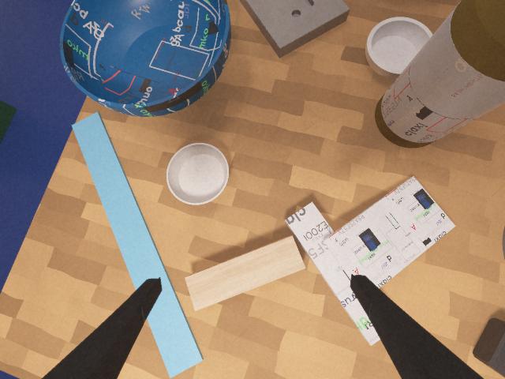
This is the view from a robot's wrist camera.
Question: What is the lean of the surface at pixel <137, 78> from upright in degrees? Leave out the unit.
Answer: 90

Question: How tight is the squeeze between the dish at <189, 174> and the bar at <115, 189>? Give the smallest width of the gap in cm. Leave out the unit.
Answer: 4.5

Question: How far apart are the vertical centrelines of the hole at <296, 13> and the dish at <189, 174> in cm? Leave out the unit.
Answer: 21.0

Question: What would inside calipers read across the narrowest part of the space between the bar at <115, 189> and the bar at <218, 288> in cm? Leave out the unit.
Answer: 1.9

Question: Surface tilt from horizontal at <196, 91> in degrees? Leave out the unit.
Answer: 85

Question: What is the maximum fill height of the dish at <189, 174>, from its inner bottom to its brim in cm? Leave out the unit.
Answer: 1.4

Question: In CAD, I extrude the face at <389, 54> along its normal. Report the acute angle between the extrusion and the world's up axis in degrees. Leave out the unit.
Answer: 0

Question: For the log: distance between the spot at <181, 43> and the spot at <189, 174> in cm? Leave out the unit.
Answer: 15.9

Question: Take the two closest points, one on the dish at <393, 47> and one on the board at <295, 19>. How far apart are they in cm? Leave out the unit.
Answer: 3.6

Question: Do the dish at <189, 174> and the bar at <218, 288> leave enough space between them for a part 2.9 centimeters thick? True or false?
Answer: true

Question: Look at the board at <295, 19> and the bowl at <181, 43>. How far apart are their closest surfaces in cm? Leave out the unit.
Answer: 4.1

